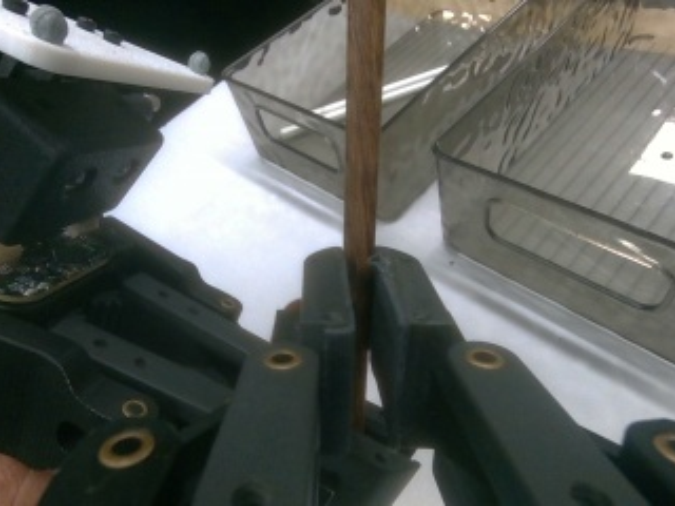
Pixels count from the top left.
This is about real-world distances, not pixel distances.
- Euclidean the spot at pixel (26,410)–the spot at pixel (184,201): 31.4 centimetres
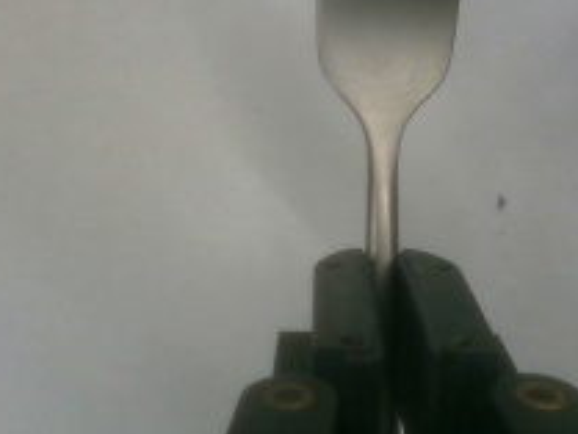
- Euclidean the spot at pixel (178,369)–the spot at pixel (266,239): 4.1 centimetres
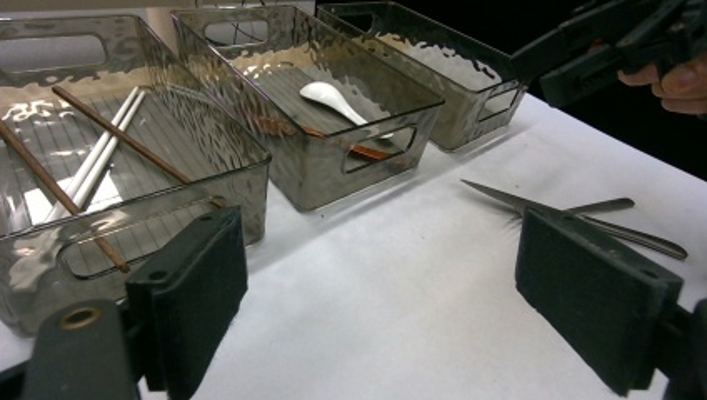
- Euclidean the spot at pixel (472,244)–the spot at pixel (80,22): 40.1 centimetres
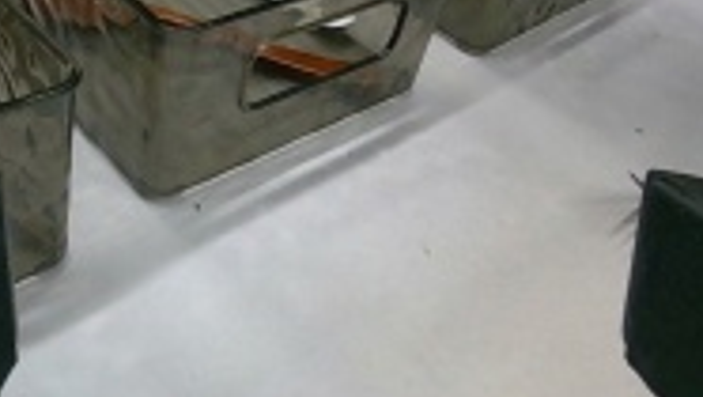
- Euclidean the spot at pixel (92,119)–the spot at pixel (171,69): 6.1 centimetres
